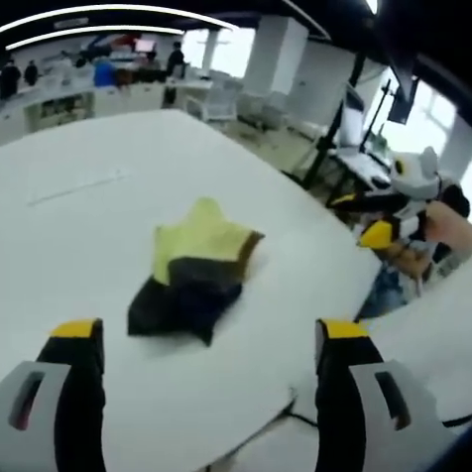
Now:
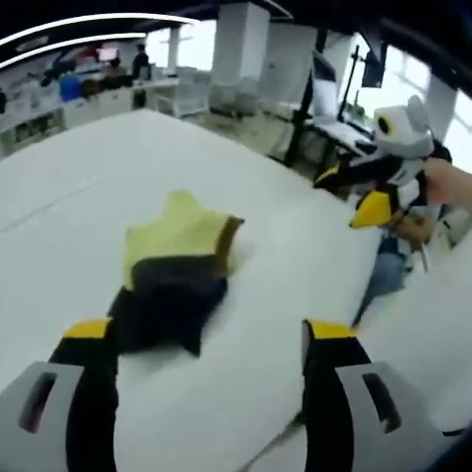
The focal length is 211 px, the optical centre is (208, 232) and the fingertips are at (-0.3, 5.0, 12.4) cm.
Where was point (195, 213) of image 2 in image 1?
[221, 223]
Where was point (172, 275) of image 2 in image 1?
[202, 274]
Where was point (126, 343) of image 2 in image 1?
[146, 327]
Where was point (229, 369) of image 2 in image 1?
[234, 360]
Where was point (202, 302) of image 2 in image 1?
[219, 301]
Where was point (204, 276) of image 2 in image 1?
[225, 279]
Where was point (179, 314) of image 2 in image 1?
[200, 308]
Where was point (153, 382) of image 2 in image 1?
[166, 363]
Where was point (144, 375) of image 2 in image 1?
[158, 356]
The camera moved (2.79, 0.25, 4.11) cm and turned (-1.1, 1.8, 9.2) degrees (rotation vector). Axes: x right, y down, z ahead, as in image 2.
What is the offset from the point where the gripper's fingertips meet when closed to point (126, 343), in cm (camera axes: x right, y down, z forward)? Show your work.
In image 1: (146, 327)
Lens distortion: too large to triangulate
Estimated depth ≈ 20.3 cm
Right of the camera ≈ -9.3 cm
Down from the camera ≈ 12.6 cm
From the fingertips = (right, down, depth) - fingertips = (-9.3, 12.6, 20.3) - (-0.3, 5.0, 12.4) = (-9.0, 7.6, 7.9) cm
If I closed now, would that point be between the fingertips? no
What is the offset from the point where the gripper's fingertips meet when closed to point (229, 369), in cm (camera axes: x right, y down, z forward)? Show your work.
In image 1: (234, 360)
Lens distortion: too large to triangulate
Estimated depth ≈ 20.5 cm
Right of the camera ≈ 2.5 cm
Down from the camera ≈ 15.7 cm
From the fingertips = (right, down, depth) - fingertips = (2.5, 15.7, 20.5) - (-0.3, 5.0, 12.4) = (2.8, 10.7, 8.1) cm
If I closed now, would that point be between the fingertips? no
